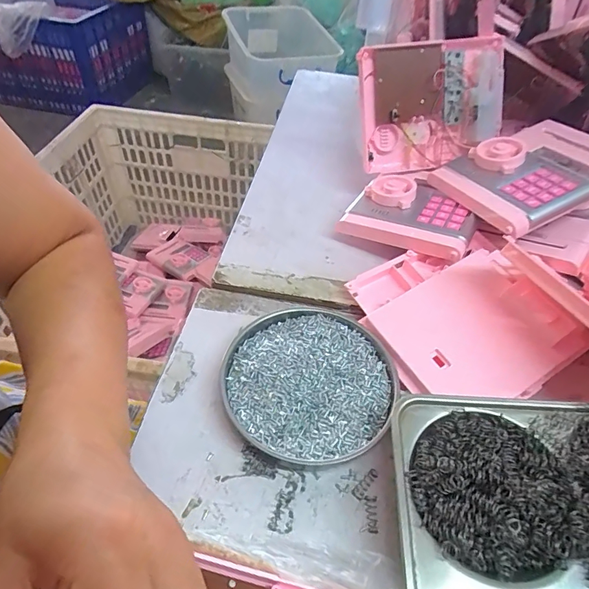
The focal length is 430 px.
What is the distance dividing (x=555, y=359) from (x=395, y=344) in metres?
0.127

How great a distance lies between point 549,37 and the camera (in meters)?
0.491

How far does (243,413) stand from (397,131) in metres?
0.362

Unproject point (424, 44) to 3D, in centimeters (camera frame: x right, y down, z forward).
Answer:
(14.0, -27.0, 46.1)

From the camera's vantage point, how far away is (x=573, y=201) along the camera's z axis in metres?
0.395

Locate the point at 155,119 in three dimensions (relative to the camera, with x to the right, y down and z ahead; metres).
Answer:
(-0.397, -0.498, 1.212)

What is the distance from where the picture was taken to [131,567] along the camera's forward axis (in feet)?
0.470

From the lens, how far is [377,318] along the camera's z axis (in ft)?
1.215

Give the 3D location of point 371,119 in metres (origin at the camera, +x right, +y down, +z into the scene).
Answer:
(0.089, -0.201, 0.489)

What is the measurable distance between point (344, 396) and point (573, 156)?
35.0 centimetres

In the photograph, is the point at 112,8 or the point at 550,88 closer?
the point at 550,88

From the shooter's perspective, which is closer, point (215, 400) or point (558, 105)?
point (215, 400)

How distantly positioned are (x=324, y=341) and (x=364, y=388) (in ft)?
0.171

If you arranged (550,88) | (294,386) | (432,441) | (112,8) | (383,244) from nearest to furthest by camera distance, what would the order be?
(432,441), (294,386), (383,244), (550,88), (112,8)

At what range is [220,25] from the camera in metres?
2.008

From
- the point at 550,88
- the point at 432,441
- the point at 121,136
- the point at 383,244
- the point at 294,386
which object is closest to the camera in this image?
the point at 432,441

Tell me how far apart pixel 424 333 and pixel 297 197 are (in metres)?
0.264

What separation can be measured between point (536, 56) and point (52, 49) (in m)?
2.083

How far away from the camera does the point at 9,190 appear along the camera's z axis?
0.288 m

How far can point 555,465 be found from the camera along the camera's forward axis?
259mm

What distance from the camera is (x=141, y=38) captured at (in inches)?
85.51

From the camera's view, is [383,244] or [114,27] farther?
[114,27]

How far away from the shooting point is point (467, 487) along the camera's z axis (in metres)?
0.255
